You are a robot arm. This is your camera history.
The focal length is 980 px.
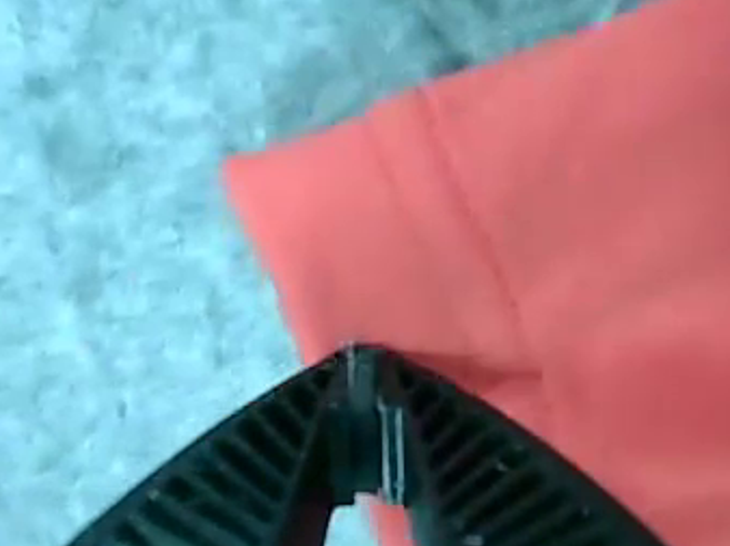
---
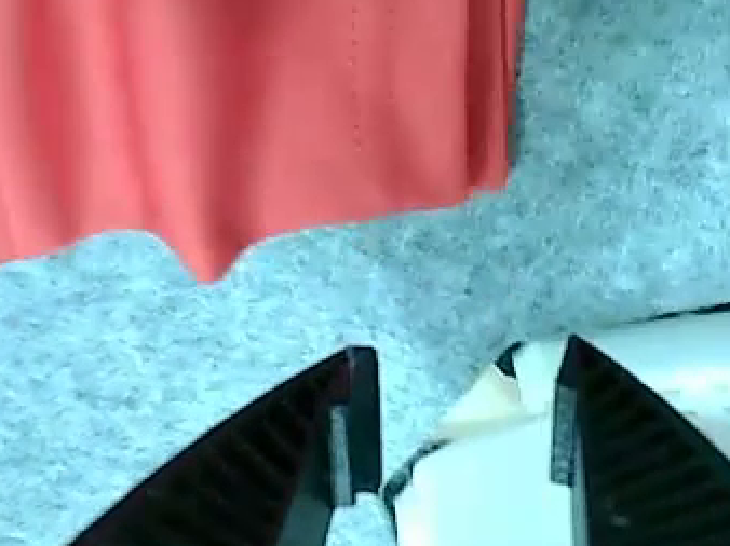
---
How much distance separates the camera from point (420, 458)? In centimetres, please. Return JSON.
{"answer_cm": 23.2}
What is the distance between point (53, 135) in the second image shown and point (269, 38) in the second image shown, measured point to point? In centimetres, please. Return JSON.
{"answer_cm": 3.7}
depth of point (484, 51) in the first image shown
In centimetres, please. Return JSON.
{"answer_cm": 12.6}
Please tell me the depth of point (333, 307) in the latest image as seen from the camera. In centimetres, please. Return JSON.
{"answer_cm": 20.2}
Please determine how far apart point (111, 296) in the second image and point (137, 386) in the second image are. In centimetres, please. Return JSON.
{"answer_cm": 2.6}
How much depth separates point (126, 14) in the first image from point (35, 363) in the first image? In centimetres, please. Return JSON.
{"answer_cm": 2.7}
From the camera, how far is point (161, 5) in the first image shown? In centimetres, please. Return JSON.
{"answer_cm": 12.6}
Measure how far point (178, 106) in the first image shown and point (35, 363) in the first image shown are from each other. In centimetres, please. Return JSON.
{"answer_cm": 4.9}
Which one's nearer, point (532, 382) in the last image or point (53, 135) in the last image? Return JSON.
{"answer": "point (53, 135) in the last image"}
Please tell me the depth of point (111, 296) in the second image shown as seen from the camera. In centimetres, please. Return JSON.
{"answer_cm": 19.7}
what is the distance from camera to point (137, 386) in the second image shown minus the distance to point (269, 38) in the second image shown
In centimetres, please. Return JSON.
{"answer_cm": 6.1}
